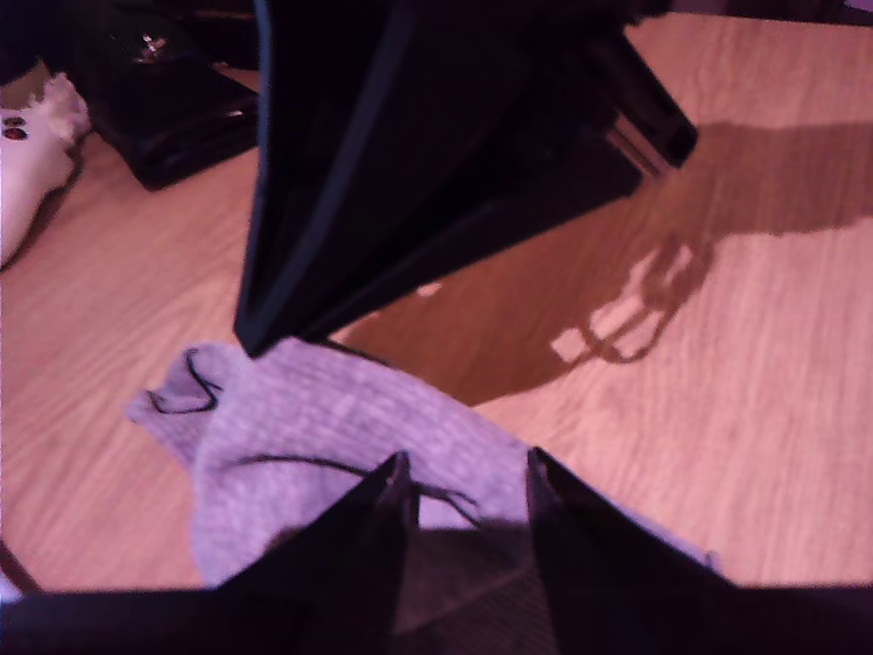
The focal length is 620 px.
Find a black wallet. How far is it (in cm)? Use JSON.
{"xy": [178, 116], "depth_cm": 36.9}
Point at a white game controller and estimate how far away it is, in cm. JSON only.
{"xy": [37, 133], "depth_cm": 35.6}
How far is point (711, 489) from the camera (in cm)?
20.4
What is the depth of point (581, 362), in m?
0.245
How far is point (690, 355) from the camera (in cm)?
24.1
